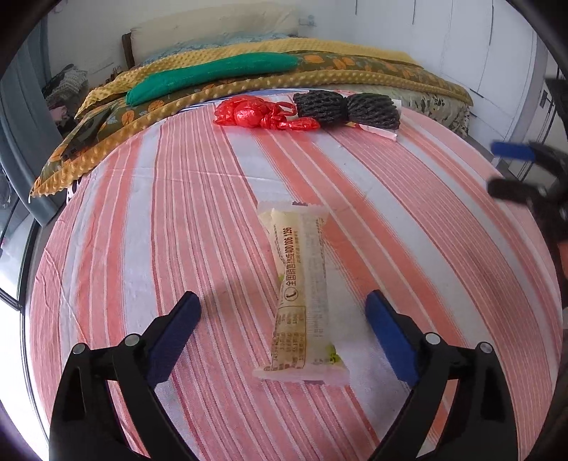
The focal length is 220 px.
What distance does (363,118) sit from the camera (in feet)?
0.678

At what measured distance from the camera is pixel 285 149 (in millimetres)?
203

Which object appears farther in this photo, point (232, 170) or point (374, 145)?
point (374, 145)

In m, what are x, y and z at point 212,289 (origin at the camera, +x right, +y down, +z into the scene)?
(-0.041, 0.030, 0.120)

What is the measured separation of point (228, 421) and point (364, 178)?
0.203m

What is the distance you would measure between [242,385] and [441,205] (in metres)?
0.211

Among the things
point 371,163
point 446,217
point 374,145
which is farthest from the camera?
point 374,145

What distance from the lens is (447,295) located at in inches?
4.46

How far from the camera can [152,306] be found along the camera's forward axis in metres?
0.111

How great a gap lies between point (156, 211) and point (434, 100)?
99.3 cm

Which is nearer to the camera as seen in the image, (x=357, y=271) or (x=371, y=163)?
(x=357, y=271)

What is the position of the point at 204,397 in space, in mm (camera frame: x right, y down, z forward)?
(-40, 81, 83)

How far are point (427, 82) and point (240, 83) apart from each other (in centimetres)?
72.5

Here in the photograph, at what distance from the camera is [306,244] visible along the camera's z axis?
0.105 metres

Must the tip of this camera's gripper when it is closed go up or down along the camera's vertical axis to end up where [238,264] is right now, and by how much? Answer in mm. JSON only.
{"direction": "up", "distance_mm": 19}

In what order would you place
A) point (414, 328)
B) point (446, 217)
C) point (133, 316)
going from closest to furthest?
point (414, 328) < point (133, 316) < point (446, 217)

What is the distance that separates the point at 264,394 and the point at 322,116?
253mm

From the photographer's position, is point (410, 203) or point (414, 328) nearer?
point (414, 328)

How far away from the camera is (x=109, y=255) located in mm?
131

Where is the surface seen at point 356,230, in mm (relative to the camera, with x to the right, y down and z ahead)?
(50, -5, 145)

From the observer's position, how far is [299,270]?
0.096 metres

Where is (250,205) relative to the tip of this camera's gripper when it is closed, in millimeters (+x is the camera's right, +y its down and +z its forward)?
(-24, -59, 28)

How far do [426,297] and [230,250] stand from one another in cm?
13.0

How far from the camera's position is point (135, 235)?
0.466 ft

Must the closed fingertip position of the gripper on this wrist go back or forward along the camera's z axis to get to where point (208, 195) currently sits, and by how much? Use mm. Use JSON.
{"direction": "forward", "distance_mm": 35}

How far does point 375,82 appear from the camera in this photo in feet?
1.532

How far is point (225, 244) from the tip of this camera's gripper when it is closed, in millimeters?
49
